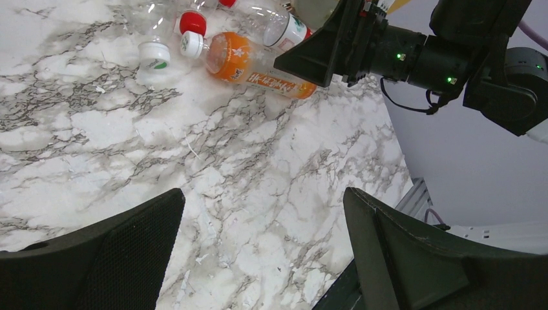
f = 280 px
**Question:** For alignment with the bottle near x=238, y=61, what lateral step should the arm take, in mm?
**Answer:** left by 39

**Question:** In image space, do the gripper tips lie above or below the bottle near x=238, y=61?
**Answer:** below

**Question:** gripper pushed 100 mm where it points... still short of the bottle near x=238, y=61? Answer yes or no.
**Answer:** yes

